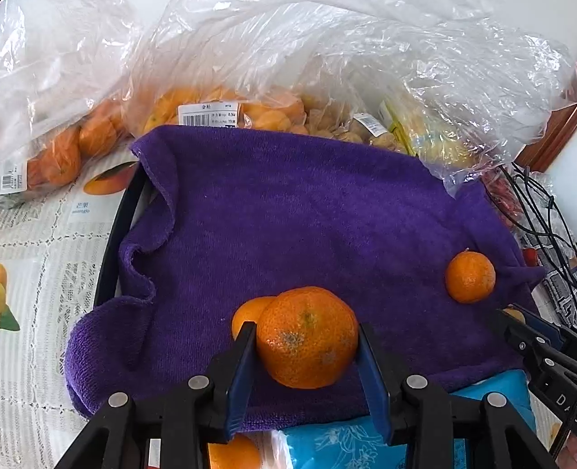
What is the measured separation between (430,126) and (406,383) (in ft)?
0.699

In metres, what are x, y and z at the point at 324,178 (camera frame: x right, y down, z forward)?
(0.032, -0.050, 0.244)

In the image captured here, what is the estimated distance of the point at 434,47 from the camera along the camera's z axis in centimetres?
14.9

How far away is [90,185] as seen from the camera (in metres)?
0.195

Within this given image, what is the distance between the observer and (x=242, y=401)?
0.248ft

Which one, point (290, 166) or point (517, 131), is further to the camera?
point (290, 166)

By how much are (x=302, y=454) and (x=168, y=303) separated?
0.113m

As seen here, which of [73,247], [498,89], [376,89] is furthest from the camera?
[376,89]

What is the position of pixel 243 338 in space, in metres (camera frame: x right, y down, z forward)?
(-0.017, 0.038, 0.097)

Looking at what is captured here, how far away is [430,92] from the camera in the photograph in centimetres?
18.3

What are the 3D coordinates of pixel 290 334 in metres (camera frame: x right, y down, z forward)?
(0.000, 0.035, 0.095)

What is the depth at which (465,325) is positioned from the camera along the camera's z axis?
181 mm

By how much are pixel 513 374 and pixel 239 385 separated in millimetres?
156

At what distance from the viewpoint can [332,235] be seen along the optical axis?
0.207m

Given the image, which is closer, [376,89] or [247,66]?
[247,66]

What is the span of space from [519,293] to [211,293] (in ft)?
0.861

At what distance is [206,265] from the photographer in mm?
172

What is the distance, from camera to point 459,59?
0.457 feet

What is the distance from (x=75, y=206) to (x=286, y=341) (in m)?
0.204

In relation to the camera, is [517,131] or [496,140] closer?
[517,131]

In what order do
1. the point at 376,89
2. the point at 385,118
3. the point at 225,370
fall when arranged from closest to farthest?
the point at 225,370 < the point at 376,89 < the point at 385,118

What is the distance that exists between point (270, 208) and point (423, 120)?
0.154 m

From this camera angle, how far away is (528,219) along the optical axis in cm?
25.5
